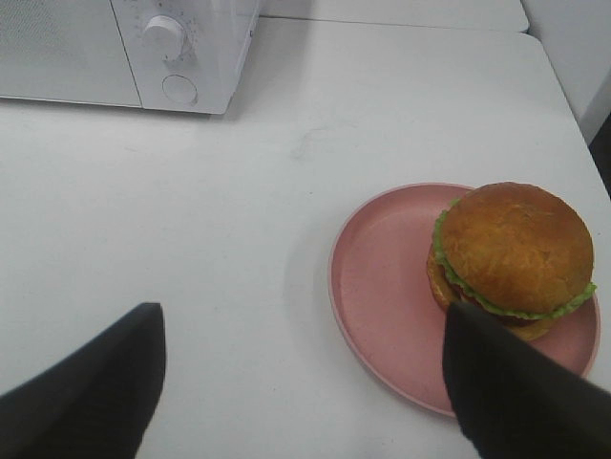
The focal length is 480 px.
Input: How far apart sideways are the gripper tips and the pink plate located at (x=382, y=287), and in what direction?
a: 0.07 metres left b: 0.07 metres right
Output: b
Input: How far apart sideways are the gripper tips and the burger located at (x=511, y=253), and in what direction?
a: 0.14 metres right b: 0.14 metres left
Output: a
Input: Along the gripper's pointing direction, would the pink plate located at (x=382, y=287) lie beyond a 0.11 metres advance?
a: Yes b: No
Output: a
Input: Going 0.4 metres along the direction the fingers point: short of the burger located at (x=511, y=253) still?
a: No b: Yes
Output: a
